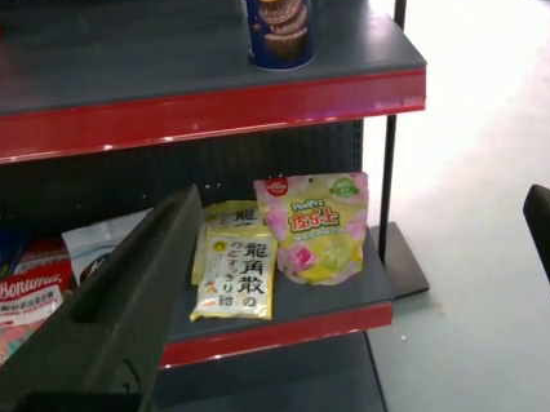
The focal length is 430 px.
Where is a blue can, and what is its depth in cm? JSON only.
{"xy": [278, 20], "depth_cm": 37.2}
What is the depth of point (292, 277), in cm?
75.3
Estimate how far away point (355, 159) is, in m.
0.881
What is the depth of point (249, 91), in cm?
38.9
